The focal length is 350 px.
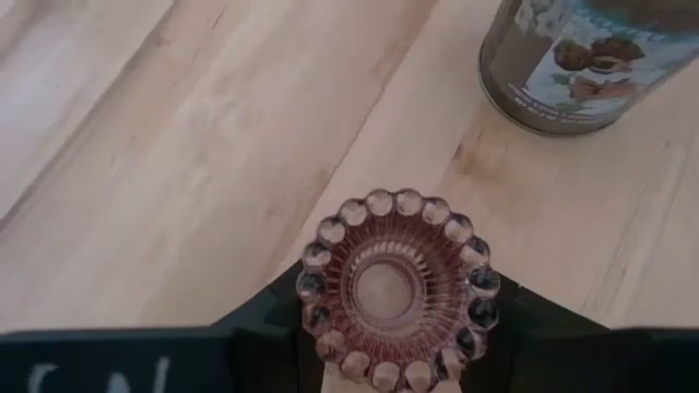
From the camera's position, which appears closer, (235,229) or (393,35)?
(235,229)

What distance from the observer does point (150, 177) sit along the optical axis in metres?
0.180

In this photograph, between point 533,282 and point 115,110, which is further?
point 115,110

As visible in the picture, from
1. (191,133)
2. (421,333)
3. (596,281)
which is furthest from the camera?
(191,133)

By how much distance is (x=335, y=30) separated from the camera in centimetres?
19.5

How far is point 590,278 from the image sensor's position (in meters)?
0.161

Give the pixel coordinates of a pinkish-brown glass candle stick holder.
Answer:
(399, 289)

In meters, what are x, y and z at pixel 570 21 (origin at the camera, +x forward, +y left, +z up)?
(0.117, -0.073, 0.060)

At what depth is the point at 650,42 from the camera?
0.358 feet

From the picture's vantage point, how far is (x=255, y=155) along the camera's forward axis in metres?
0.180

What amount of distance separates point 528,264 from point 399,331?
4.36 inches

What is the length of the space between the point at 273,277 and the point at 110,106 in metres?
0.132

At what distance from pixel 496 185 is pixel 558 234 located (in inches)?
1.44

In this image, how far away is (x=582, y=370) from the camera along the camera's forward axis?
0.045 metres

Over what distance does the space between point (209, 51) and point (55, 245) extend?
0.417ft

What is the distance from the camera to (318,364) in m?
0.078

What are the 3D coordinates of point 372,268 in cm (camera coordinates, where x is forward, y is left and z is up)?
(8.2, -0.5, -1.6)

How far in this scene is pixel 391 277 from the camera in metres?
0.082
